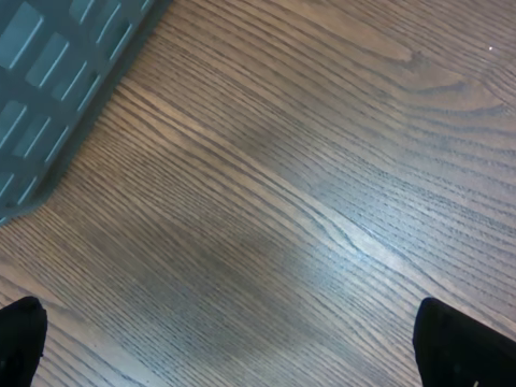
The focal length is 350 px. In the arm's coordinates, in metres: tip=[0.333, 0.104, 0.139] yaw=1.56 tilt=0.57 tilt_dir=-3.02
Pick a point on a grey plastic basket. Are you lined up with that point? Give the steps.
Grey plastic basket: at (3, 69)
Spot straight below the gripper: (242, 266)
Error right in the image ≈ -0.092 m
Error up in the image ≈ 0.088 m
Image right, in the arm's axes = (cos(yaw), sin(yaw)) = (cos(1.56), sin(1.56)) = (0.011, 1.000)
Image up, in the arm's axes = (-sin(yaw), cos(yaw)) = (-1.000, 0.011)
Move = error right · image right + error up · image up = -0.092 · (0.011, 1.000) + 0.088 · (-1.000, 0.011) = (-0.089, -0.091) m
Goal = tip + move = (0.333, 0.104) + (-0.089, -0.091) = (0.244, 0.013) m
Distance to move = √((-0.089)² + (-0.091)²) = 0.127 m
Lined up (within 0.02 m)? 0.127 ≥ 0.02, so no
